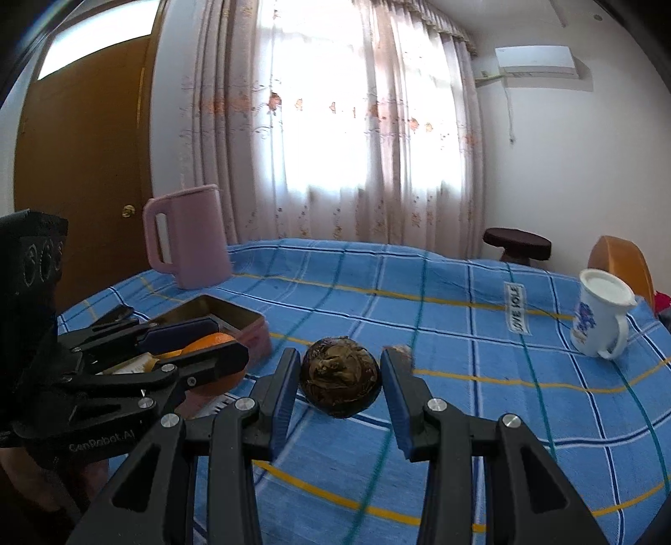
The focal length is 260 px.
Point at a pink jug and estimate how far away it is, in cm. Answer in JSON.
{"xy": [196, 235], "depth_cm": 47.0}
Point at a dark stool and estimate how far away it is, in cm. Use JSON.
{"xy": [523, 247], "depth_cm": 155.3}
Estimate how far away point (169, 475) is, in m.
0.042
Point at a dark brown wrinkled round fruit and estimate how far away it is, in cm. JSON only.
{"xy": [341, 381], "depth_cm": 10.7}
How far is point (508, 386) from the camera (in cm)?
20.9
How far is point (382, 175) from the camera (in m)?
1.376
